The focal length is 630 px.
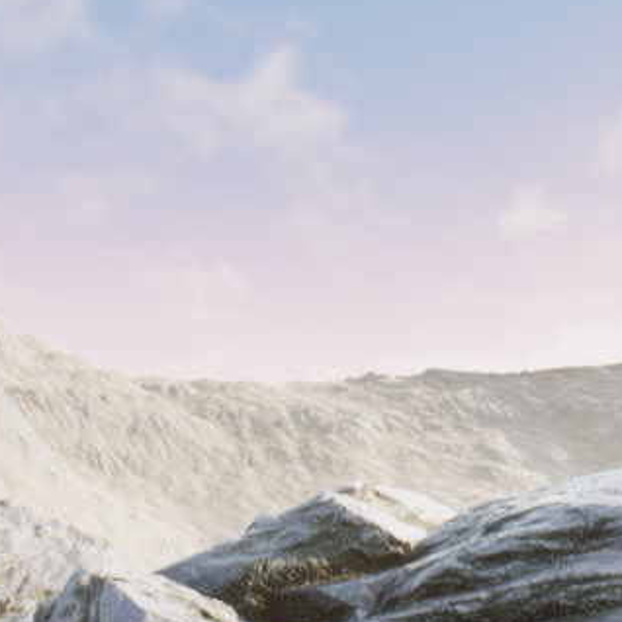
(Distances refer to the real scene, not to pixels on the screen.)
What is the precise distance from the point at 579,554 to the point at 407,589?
4.75 meters

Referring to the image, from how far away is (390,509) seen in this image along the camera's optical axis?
84.4 feet

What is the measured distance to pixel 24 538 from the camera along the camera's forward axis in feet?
94.4

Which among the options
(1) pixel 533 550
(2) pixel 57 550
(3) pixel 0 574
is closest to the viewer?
(1) pixel 533 550

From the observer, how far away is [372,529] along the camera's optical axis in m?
22.1

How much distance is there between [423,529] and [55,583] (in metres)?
15.2

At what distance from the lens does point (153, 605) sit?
17623 millimetres

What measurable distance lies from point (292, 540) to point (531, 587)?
860 centimetres

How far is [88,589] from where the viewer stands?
18916 mm

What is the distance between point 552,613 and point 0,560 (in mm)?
22271

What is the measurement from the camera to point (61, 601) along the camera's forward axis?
18.6m

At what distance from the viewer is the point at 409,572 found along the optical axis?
1899 cm

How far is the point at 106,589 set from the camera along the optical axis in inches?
720

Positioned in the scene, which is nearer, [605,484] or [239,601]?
[605,484]

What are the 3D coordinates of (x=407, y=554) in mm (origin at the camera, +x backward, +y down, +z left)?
(-21877, 8141, -3198)

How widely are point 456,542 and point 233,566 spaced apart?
7.10 meters

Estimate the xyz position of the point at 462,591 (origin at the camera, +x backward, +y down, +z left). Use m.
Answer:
(-16.78, 7.15, -3.84)

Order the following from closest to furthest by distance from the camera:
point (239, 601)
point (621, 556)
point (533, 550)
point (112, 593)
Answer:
point (621, 556) → point (533, 550) → point (112, 593) → point (239, 601)

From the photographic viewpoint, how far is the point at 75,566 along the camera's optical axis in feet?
91.2

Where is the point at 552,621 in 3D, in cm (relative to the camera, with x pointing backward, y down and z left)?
(-1473, 687, -535)

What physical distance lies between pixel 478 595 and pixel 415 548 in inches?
233

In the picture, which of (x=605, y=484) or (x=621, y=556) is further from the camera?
(x=605, y=484)
